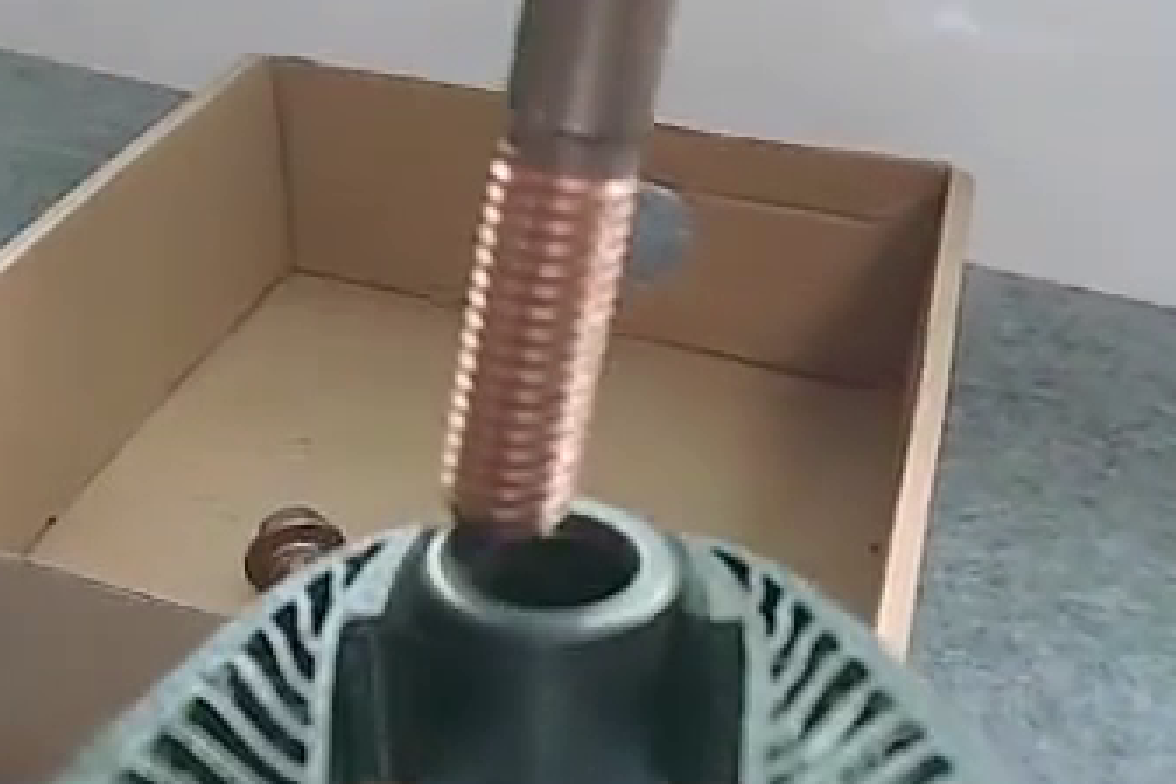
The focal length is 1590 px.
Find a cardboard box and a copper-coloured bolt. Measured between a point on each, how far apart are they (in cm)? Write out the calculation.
Cardboard box: pixel (22, 502), depth ~ 33.0 cm
Copper-coloured bolt: pixel (271, 547), depth ~ 33.7 cm
Difference in the image plane ~ 5.0 cm
Depth difference = 33.7 - 33.0 = 0.7 cm
Total distance = sqrt(difference in the image plane**2 + depth difference**2) = sqrt(5.0**2 + 0.7**2) = 5.0 cm
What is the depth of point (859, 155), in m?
0.386
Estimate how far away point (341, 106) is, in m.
0.412
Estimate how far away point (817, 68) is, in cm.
45.2
